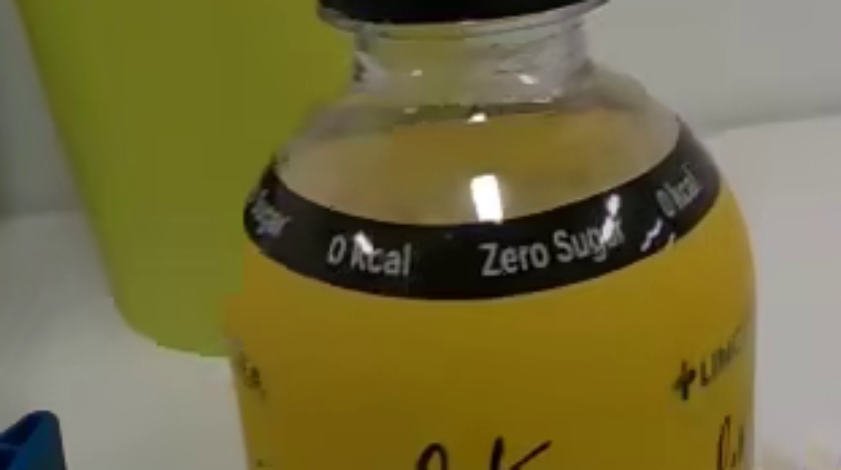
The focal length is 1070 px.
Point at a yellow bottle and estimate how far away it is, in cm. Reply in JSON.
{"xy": [493, 366], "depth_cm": 9.9}
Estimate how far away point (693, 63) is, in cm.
56.8
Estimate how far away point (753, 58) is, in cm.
57.1
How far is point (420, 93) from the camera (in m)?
0.108
